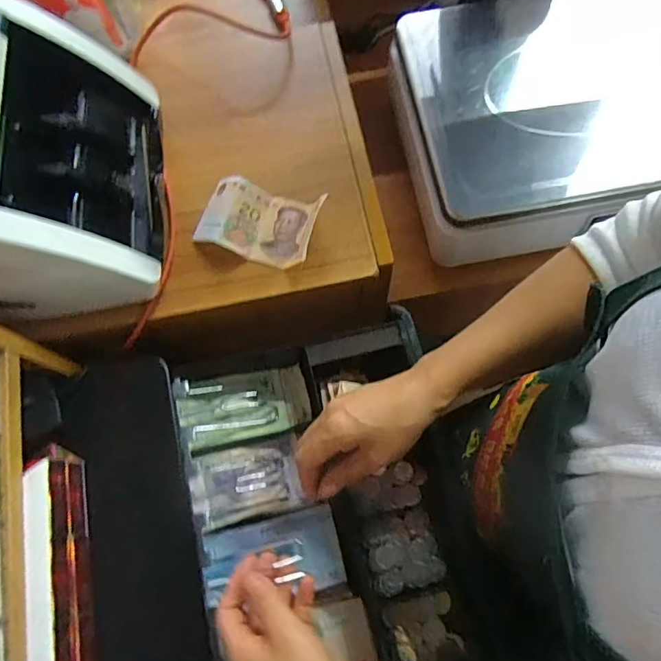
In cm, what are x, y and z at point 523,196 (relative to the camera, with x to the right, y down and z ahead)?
(18.8, -13.0, 47.2)

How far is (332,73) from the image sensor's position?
0.525m

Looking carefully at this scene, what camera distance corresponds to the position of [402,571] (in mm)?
412

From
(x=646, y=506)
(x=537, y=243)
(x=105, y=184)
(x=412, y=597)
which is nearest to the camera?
(x=646, y=506)

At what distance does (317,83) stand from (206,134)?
0.422ft

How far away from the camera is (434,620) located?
1.324 feet

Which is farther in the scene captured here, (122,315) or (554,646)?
(122,315)

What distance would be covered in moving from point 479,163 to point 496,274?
0.422 ft

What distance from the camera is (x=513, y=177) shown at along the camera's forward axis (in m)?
0.479

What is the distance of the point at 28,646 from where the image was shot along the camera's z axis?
322mm

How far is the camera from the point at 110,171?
0.456 m

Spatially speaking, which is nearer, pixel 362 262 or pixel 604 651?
pixel 604 651

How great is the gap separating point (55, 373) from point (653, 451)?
1.432 feet

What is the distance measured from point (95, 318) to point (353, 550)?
1.026 ft

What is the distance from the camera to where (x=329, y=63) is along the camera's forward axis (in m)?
0.527

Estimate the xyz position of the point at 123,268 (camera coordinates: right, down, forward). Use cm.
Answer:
(-16.8, -5.1, 40.4)

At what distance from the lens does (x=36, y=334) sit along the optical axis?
446 millimetres

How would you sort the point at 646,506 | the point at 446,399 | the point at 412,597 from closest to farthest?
the point at 646,506
the point at 446,399
the point at 412,597

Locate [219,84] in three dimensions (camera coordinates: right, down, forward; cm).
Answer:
(-11.7, -26.0, 52.6)

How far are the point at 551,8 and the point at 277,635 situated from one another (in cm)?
67.7

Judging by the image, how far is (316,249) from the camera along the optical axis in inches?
18.32

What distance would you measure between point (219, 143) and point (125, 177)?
10.4cm

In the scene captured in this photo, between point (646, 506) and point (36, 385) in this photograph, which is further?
point (36, 385)
